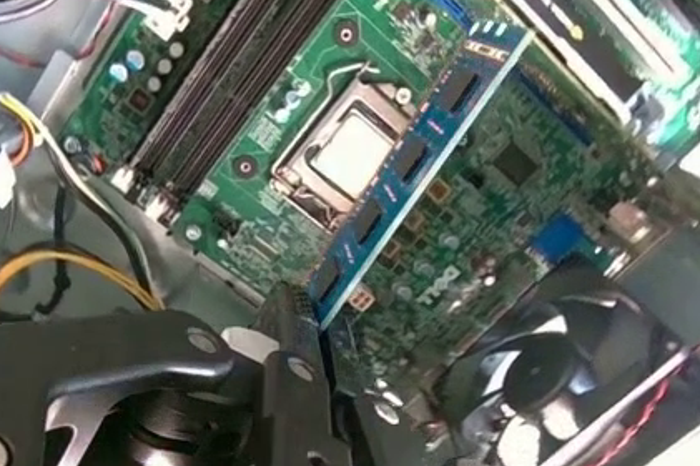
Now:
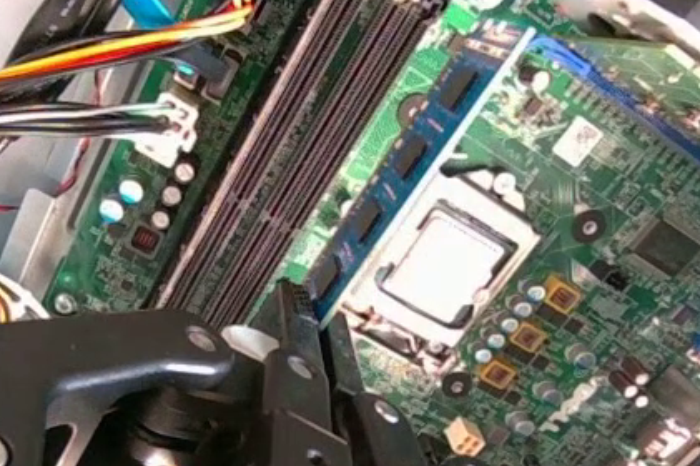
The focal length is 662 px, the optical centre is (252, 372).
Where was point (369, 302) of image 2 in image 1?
[299, 174]
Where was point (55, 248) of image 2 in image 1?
[70, 102]
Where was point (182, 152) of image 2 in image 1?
[176, 32]
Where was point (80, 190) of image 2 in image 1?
[96, 57]
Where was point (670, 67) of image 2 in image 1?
[491, 4]
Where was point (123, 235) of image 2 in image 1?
[124, 96]
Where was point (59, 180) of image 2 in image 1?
[79, 49]
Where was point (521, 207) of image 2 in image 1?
[413, 115]
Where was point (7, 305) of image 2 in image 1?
[31, 134]
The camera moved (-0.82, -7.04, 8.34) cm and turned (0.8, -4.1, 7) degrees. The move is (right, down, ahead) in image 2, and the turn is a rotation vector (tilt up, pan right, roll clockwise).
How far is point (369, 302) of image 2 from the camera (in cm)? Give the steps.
In image 1: (299, 174)
Lens distortion: small
Corrected for the turn = (299, 174) rotated by (-0.8, 4.1, -7) degrees = (322, 176)
Disparity in y = 176 - 302 = -126 px
Pixels from centre = 176 - 372 = -196 px
Depth = (focal length * move down - pixels from centre * move ahead) / disparity = (662 * (-7.04) - (-196) * 8.34) / (-126) = (-4660.48 - (-1634.64)) / (-126) = -3025.84 / (-126) = 24.0 cm
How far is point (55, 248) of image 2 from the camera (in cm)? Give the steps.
In image 1: (70, 102)
Lens distortion: small
Corrected for the turn = (70, 102) rotated by (-0.8, 4.1, -7) degrees = (91, 138)
Disparity in y = 138 - 248 = -110 px
Pixels from centre = 138 - 372 = -234 px
Depth = (focal length * move down - pixels from centre * move ahead) / disparity = (662 * (-7.04) - (-234) * 8.34) / (-110) = (-4660.48 - (-1951.56)) / (-110) = -2708.92 / (-110) = 24.6 cm
